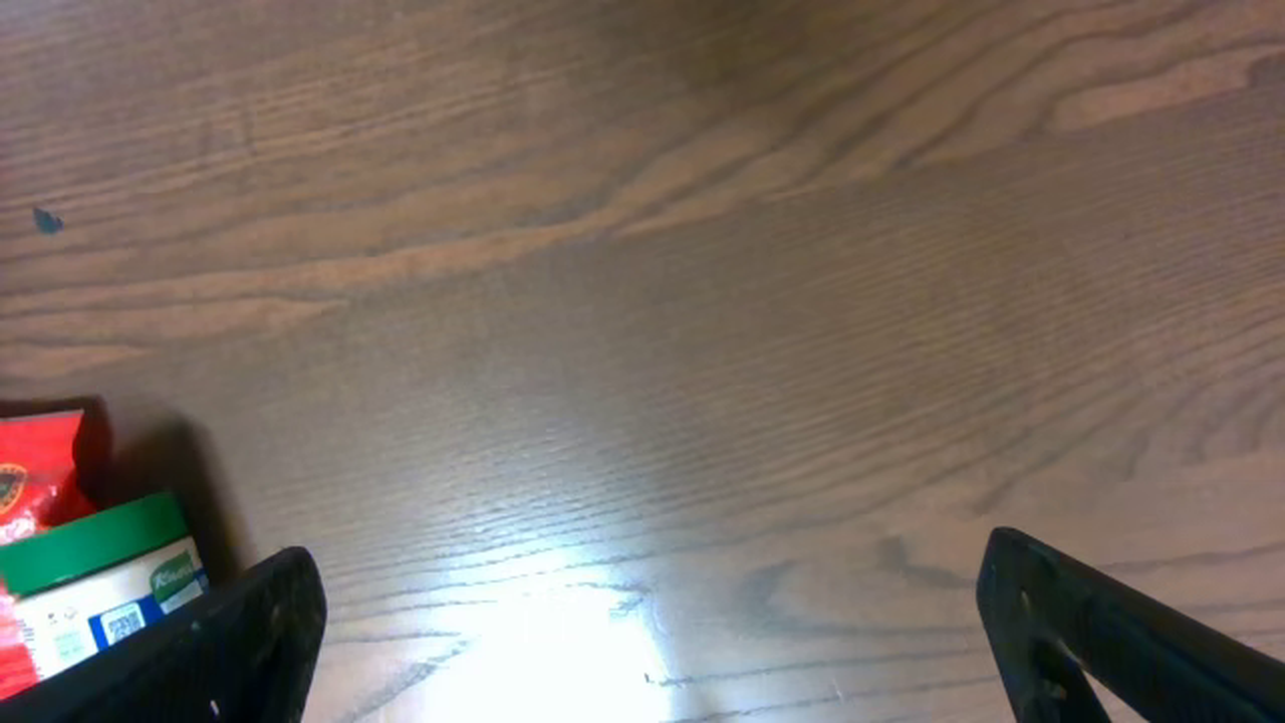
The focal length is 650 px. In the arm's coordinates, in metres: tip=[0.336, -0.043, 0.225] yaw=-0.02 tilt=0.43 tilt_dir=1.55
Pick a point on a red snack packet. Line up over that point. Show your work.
Red snack packet: pixel (43, 501)
Spot straight below the gripper: (639, 429)
Gap right in the image ≈ -0.282 m
Gap up in the image ≈ -0.033 m
Image right, in the arm's axes = (cos(yaw), sin(yaw)) = (cos(-0.02), sin(-0.02)) = (1.000, -0.020)
Image up, in the arm's axes = (-sin(yaw), cos(yaw)) = (0.020, 1.000)
Move = gap right × image right + gap up × image up = -0.282 × (1.000, -0.020) + (-0.033) × (0.020, 1.000) = (-0.283, -0.027) m
Target = tip + move = (0.336, -0.043) + (-0.283, -0.027) = (0.053, -0.070) m
Distance to move = √((-0.283)² + (-0.027)²) = 0.284 m
Lined up to begin with (within 0.02 m)? 0.284 ≥ 0.02, so no
